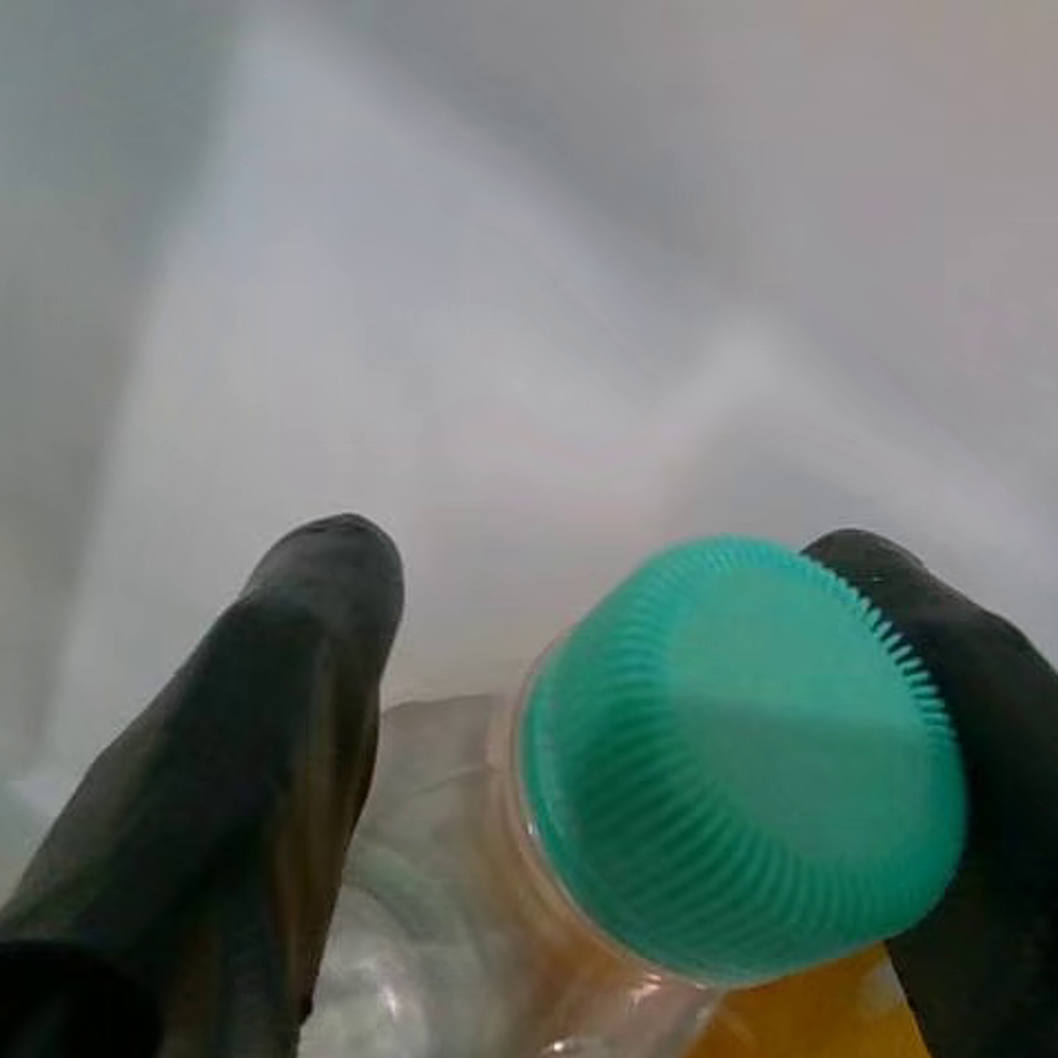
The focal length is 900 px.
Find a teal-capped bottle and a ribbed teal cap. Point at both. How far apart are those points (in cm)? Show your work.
Teal-capped bottle: at (708, 804), depth ≈ 6.2 cm
Ribbed teal cap: at (744, 775), depth ≈ 6.2 cm
Difference in the image plane ≈ 0.3 cm
Depth difference = 6.2 - 6.2 = 0.0 cm
Straight-line distance = √(difference in the image plane² + depth difference²) = √(0.3² + 0.0²) = 0.3 cm
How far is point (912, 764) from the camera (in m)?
0.068
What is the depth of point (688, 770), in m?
0.062
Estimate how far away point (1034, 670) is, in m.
0.074
